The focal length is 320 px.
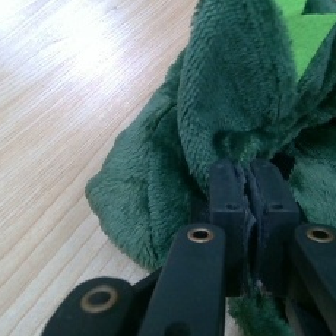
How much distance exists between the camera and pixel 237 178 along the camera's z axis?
0.09m

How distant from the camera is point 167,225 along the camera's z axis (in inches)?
3.99

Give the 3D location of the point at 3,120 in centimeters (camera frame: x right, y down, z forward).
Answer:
(-10.4, -3.0, 21.5)

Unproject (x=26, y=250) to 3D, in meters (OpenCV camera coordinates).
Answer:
(-0.069, 0.041, 0.166)

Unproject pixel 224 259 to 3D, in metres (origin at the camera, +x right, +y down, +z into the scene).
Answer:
(0.011, 0.018, 0.063)

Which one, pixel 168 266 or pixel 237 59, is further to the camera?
pixel 237 59

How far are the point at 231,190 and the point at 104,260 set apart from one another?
0.10m

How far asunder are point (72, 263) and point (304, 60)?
136 millimetres

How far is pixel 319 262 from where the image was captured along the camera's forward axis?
58 mm

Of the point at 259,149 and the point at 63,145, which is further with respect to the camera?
the point at 63,145

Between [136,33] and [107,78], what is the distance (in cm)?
5.0

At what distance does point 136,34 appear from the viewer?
0.800 feet

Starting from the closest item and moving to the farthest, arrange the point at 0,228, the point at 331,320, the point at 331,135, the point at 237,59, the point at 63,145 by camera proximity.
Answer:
the point at 331,320 < the point at 237,59 < the point at 331,135 < the point at 0,228 < the point at 63,145

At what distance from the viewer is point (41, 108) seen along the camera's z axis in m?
0.21

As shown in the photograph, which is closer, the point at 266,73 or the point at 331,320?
the point at 331,320

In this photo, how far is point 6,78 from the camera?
236 millimetres

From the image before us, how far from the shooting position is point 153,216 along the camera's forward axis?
0.10 meters

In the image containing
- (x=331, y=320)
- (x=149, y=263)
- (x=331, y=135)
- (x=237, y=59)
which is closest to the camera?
(x=331, y=320)

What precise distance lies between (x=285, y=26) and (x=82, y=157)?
132 millimetres

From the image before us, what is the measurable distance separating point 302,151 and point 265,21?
0.258 feet

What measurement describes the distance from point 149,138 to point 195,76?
0.03m

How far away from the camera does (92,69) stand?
22.9 centimetres

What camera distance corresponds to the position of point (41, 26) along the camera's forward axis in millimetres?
263
